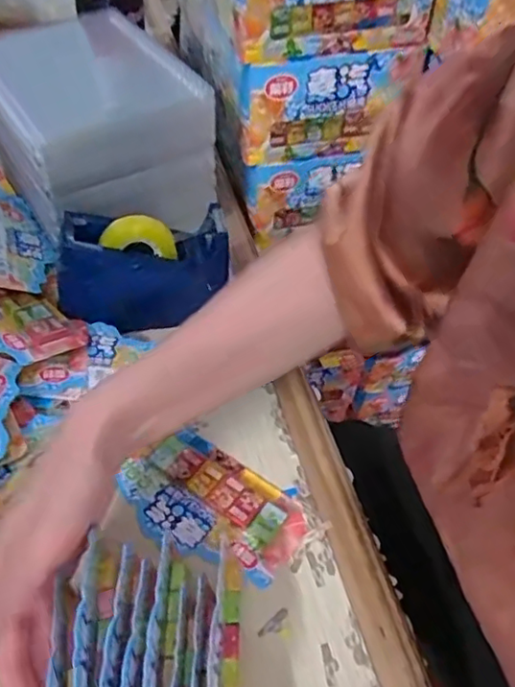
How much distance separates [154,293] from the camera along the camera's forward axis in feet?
1.56

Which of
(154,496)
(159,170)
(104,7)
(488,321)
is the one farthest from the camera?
(104,7)

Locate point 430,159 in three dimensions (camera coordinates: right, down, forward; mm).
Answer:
(81, -86, 297)

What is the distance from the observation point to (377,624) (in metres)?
0.34

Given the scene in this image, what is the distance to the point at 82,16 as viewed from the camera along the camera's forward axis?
57.4 centimetres

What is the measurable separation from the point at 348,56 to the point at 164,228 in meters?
0.21

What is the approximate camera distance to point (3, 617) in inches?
10.50

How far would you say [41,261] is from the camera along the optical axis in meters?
0.49

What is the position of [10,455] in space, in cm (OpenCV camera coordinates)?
(-16.8, 7.6, 39.1)

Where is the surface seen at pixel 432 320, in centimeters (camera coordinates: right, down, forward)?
(10.2, -1.2, 36.1)

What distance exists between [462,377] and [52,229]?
335 millimetres

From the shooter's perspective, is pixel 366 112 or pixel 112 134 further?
pixel 366 112

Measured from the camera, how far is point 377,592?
34.5 centimetres

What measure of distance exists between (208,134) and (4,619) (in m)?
0.39

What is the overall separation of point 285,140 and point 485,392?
0.33m

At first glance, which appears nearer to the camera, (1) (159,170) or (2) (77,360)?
(2) (77,360)

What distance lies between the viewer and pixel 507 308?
0.28 m

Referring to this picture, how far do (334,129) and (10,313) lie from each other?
12.57 inches

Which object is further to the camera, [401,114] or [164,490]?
[164,490]

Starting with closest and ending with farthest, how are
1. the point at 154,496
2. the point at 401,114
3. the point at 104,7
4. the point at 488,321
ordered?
the point at 488,321 → the point at 401,114 → the point at 154,496 → the point at 104,7

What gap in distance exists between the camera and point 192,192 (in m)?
0.54

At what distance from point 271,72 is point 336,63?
0.05 metres

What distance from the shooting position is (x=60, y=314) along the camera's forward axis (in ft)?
1.53
